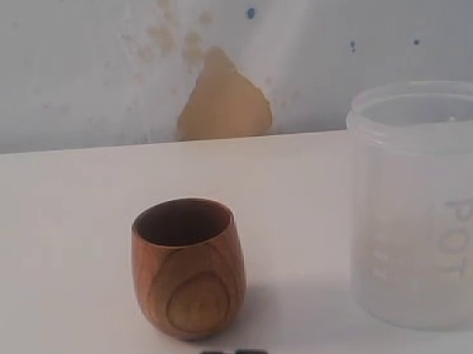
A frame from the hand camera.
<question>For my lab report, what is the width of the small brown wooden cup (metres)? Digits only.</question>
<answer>0.070</answer>
